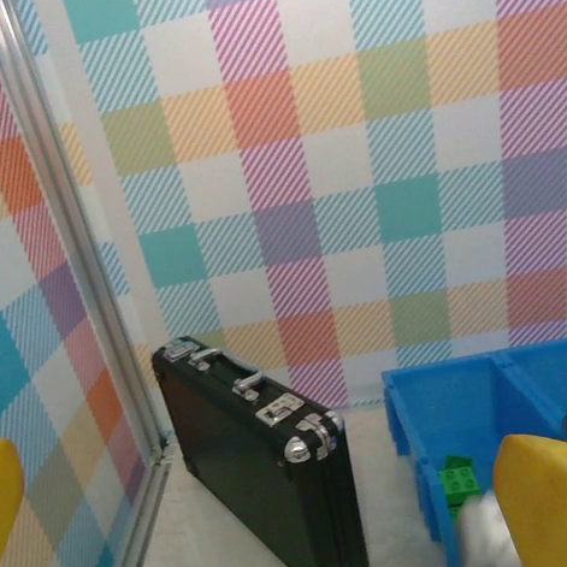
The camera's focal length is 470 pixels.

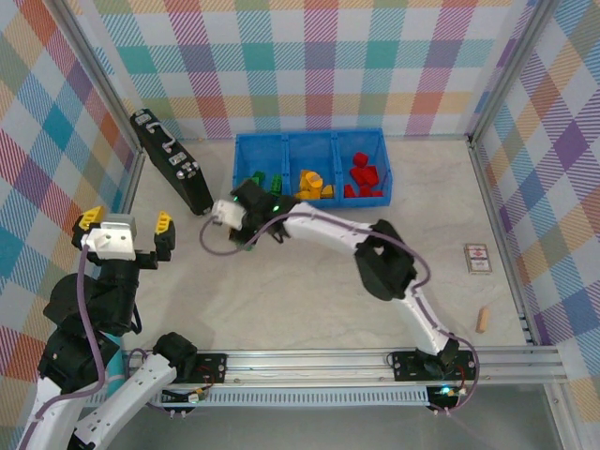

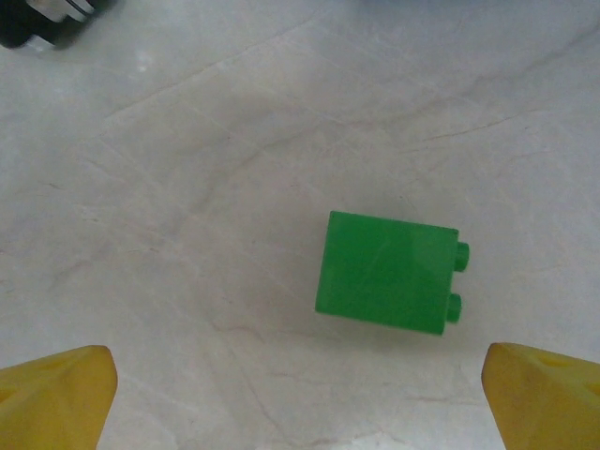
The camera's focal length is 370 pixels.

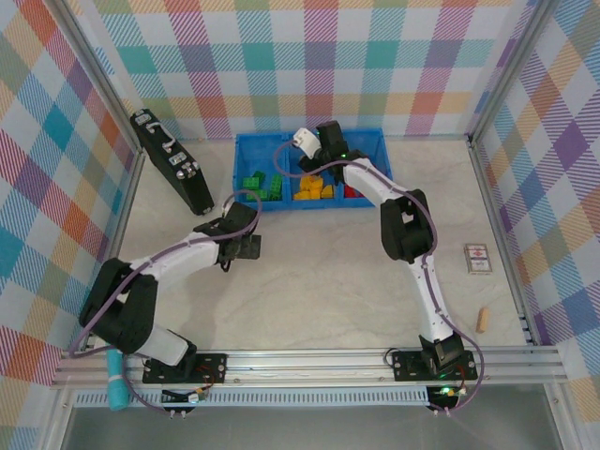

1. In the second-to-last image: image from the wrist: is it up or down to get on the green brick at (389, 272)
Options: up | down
up
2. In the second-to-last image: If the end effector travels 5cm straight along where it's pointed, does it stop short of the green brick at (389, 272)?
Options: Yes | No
No
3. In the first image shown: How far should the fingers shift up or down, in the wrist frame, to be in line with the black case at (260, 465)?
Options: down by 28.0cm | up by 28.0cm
down by 28.0cm
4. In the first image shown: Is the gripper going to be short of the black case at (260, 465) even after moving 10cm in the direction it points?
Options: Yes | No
Yes
